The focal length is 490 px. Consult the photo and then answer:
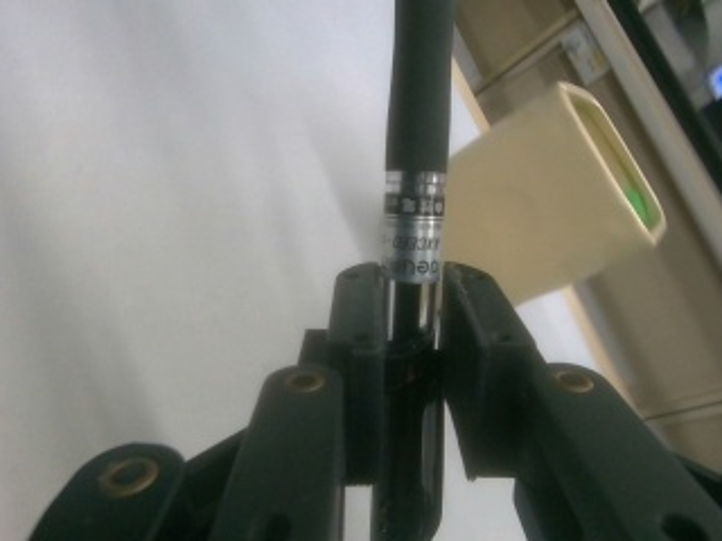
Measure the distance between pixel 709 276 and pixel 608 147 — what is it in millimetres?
1375

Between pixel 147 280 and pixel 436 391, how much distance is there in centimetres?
10.9

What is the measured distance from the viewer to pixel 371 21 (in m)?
0.378

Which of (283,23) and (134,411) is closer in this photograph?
(134,411)

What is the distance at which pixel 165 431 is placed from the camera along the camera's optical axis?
14.4 centimetres

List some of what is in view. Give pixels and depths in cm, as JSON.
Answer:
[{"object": "black pen", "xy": [420, 136], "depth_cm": 9.5}]

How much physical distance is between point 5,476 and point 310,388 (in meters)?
0.093

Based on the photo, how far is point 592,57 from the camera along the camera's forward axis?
1.399 m

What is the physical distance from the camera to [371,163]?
290mm

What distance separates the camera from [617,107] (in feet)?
4.492

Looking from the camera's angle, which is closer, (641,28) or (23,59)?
(23,59)

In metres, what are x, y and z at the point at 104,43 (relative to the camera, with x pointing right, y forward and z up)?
(-0.099, 0.189, 0.087)

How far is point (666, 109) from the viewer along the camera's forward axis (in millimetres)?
1275

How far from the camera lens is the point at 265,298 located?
0.191 meters

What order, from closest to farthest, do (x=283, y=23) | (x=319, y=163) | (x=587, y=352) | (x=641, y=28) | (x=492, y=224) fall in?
(x=492, y=224) → (x=319, y=163) → (x=283, y=23) → (x=587, y=352) → (x=641, y=28)

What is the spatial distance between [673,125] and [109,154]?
146.9 cm

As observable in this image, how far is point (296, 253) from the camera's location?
0.701 ft

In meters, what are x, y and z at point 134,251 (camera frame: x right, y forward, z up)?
(-0.074, 0.161, 0.006)
